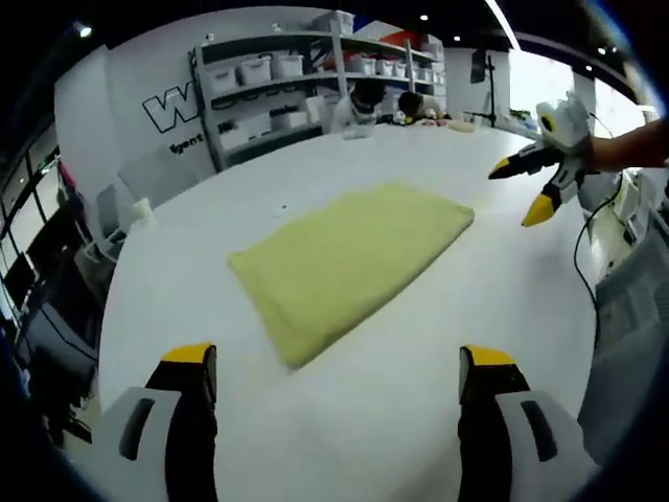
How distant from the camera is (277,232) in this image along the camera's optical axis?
370 mm

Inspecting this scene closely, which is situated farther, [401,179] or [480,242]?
[401,179]

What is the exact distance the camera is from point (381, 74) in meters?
2.345

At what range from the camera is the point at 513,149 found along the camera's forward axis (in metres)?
0.757

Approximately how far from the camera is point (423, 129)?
1073 mm

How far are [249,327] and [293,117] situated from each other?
2.330 m

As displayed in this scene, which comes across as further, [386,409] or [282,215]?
[282,215]

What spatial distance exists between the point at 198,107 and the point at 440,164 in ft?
8.060

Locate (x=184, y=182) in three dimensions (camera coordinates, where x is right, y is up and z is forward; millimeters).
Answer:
(-836, 368, 953)

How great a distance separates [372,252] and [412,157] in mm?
482

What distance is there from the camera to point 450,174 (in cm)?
50.0

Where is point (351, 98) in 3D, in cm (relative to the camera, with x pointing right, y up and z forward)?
(9.9, 113.7, 138.8)

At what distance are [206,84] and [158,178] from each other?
1.143m

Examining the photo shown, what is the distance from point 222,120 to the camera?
1.904 metres

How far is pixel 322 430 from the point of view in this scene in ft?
0.451

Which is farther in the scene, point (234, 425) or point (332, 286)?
point (332, 286)

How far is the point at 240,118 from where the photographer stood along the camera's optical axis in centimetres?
203.4

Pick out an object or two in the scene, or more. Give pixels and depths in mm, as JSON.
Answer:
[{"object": "pale yellow garment", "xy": [356, 267], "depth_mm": 279}, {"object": "white table", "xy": [439, 397], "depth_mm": 144}]
